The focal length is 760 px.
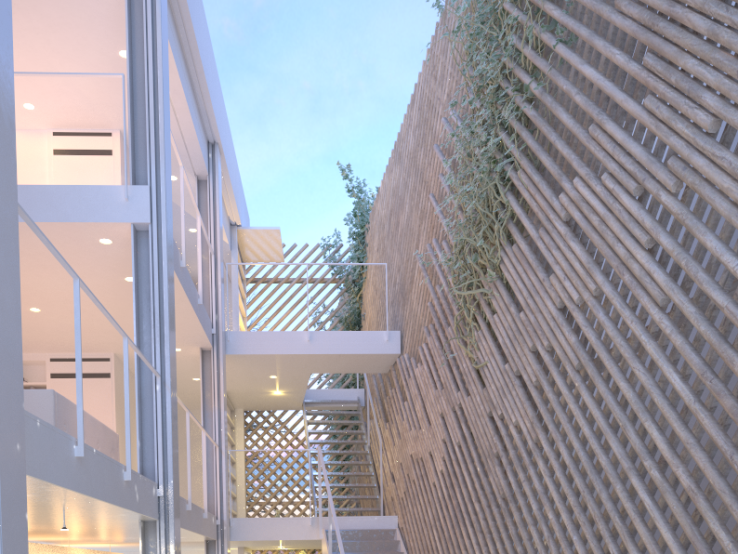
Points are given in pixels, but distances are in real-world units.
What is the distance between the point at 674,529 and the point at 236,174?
18.1 feet

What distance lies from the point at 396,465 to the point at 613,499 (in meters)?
3.23

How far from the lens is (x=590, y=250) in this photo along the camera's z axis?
9.36 ft

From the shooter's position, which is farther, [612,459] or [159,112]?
[159,112]

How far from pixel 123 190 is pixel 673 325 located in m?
2.60

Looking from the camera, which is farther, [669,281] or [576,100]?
[576,100]

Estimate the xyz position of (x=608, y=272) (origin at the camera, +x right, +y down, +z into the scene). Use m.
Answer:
(0.78, -0.01, 2.71)

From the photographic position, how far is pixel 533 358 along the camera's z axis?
3098mm

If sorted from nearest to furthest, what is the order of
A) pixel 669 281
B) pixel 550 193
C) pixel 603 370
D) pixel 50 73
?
pixel 669 281 < pixel 603 370 < pixel 550 193 < pixel 50 73

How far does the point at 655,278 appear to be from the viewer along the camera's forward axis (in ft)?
7.40

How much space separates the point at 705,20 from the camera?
224cm

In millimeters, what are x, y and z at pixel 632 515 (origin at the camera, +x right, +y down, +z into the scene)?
(770, 646, 2154)

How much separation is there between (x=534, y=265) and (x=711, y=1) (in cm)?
112

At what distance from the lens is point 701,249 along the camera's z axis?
7.15ft

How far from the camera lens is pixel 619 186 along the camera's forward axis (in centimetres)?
258

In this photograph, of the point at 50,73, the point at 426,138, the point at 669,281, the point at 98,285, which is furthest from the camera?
the point at 426,138

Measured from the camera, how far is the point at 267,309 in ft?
25.7

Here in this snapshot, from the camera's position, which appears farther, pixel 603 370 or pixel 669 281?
pixel 603 370

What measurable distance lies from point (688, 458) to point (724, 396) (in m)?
0.29

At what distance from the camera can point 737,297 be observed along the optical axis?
1978 millimetres

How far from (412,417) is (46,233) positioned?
242cm

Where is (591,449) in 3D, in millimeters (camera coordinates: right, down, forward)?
(762, 549, 2611)

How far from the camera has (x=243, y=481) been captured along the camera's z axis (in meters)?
7.08
